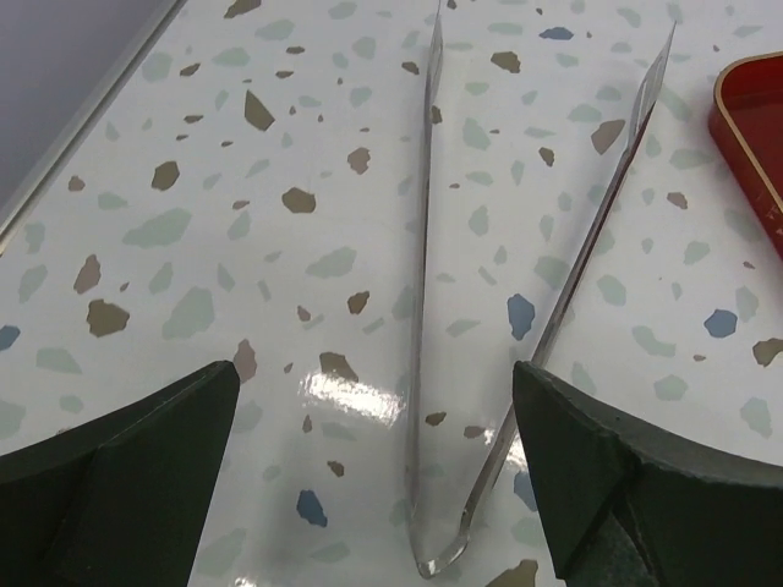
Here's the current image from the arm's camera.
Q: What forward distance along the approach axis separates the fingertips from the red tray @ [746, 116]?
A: approximately 15.8 centimetres
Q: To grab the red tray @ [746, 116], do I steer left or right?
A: right
